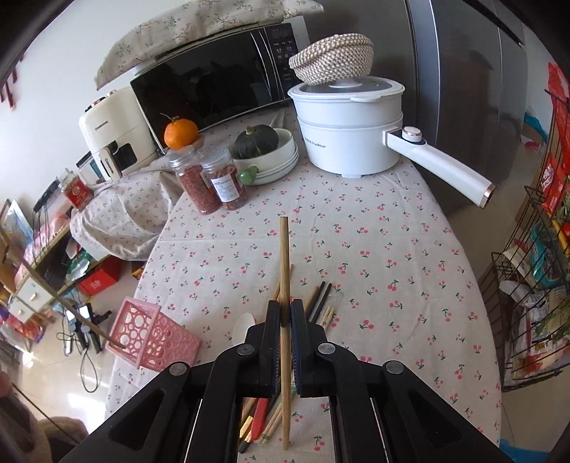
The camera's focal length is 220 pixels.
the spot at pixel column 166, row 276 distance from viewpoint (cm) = 36.6
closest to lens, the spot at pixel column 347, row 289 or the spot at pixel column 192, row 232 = spot at pixel column 347, row 289
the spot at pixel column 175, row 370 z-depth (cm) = 6.0
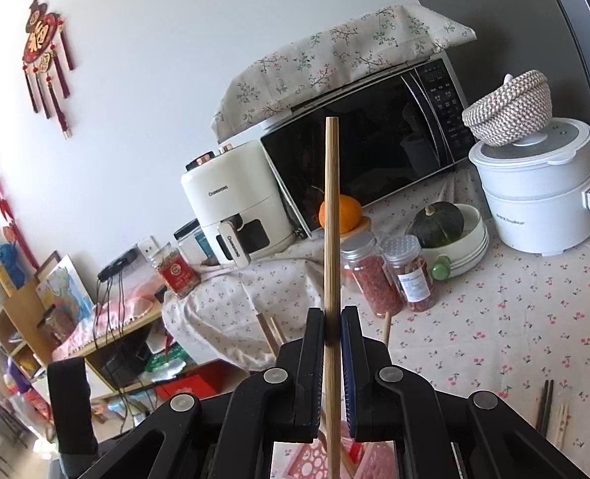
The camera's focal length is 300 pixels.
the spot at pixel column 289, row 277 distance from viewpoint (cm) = 71.1
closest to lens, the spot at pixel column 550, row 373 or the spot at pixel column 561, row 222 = spot at pixel column 550, row 373
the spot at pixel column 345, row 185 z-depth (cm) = 63.9
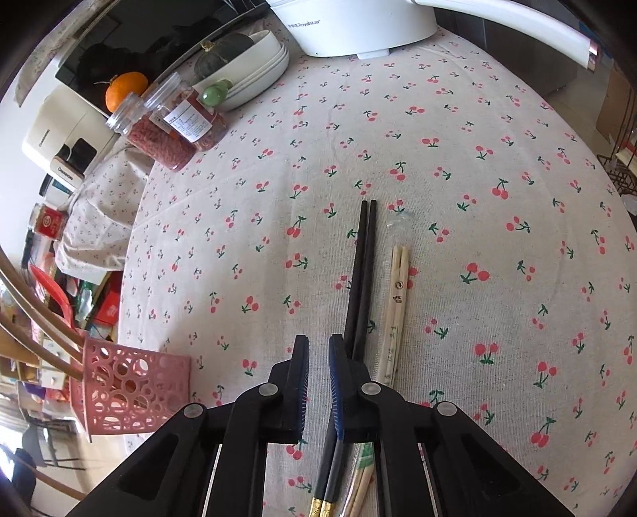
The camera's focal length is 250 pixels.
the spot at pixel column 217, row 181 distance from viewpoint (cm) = 23.7
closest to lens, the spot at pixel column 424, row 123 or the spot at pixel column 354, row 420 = spot at pixel column 354, row 420
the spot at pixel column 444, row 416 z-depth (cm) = 6.2
